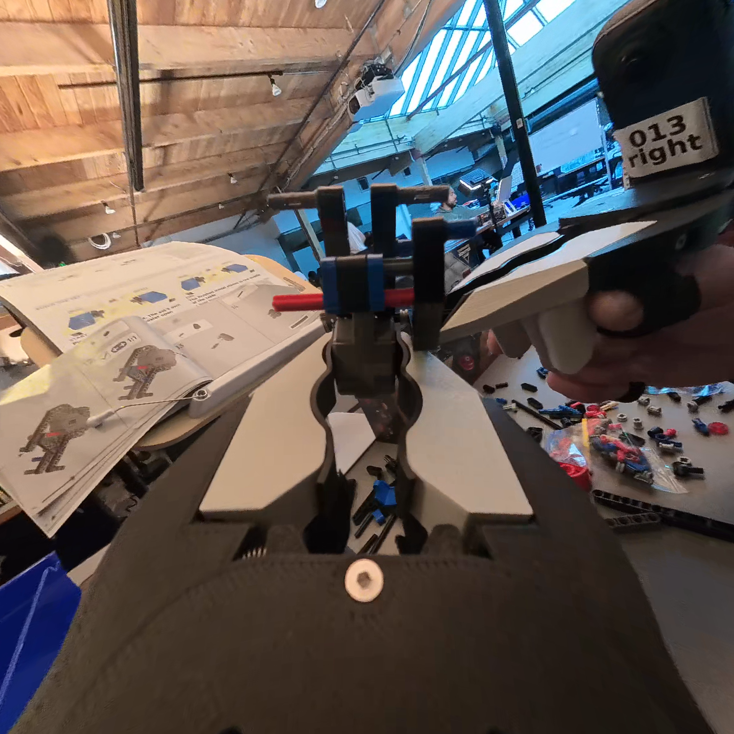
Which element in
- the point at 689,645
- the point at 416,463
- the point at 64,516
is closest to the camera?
the point at 416,463

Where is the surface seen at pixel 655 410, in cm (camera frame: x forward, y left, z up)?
(27.6, -25.9, -3.9)

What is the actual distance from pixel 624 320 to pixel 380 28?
5722mm

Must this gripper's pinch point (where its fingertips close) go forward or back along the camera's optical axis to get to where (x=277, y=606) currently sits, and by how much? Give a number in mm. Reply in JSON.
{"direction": "back", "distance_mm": 105}

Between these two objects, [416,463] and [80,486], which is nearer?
[416,463]

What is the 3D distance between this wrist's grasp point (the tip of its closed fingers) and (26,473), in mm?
328

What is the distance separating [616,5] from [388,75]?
3.31 metres

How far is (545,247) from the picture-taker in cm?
16.1

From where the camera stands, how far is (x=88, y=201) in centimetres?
430.9

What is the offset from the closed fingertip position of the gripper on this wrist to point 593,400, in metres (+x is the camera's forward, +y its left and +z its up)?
(0.040, -0.141, -0.036)

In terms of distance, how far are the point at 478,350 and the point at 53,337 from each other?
0.52 meters

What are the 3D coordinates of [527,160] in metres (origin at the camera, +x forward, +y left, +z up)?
(1.330, -0.694, 0.891)

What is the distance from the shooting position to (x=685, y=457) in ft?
0.75

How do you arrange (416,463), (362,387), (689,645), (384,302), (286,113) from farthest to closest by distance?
(286,113)
(689,645)
(362,387)
(384,302)
(416,463)

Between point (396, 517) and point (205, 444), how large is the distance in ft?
0.86

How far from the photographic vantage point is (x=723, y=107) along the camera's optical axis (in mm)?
135

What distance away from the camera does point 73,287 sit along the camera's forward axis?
0.40 meters

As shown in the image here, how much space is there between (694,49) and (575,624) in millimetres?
217

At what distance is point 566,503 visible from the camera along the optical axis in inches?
2.54

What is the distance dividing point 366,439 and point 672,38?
417 millimetres

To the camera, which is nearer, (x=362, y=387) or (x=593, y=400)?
(x=362, y=387)

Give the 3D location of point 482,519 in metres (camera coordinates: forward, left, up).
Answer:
(0.062, -0.023, -0.031)

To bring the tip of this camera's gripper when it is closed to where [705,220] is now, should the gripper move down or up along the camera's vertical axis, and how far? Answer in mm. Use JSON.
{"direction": "up", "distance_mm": 40}

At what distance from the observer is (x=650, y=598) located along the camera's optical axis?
0.566 ft

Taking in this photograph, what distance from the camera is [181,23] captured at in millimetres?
2795

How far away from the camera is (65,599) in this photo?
28.2 centimetres

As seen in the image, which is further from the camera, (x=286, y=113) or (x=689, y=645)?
(x=286, y=113)
